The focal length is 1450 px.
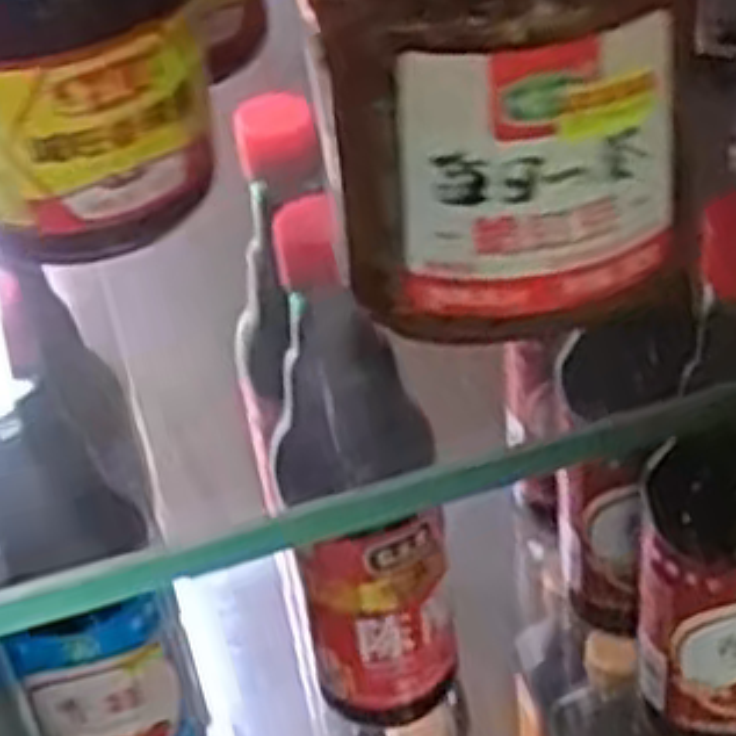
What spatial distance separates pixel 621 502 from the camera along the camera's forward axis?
22.48 inches

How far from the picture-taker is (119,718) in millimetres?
543

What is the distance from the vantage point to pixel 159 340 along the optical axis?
0.627m

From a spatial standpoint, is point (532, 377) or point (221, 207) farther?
point (532, 377)

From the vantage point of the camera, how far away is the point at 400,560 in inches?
21.29

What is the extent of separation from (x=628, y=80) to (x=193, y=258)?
33.9 cm

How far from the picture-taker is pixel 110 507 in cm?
58.8

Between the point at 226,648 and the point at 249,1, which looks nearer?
the point at 249,1

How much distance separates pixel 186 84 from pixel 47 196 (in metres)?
0.041

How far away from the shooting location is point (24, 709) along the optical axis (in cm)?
54.1

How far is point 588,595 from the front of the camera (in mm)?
619

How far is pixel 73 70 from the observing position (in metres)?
0.309

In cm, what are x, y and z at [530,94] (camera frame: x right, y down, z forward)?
(3.0, -5.1, 26.6)

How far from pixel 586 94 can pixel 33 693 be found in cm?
34.7

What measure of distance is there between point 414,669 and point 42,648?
14.9 centimetres

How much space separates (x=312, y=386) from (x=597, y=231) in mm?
230

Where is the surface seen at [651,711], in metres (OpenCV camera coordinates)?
(0.113, 0.137, 0.581)

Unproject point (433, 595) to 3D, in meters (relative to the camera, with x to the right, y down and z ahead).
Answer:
(0.025, 0.088, 0.562)

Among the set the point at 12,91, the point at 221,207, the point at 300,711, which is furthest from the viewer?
the point at 300,711

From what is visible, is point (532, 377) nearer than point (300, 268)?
No

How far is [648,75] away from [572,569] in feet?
1.222

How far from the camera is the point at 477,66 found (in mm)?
263

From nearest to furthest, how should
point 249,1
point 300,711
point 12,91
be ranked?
point 12,91, point 249,1, point 300,711
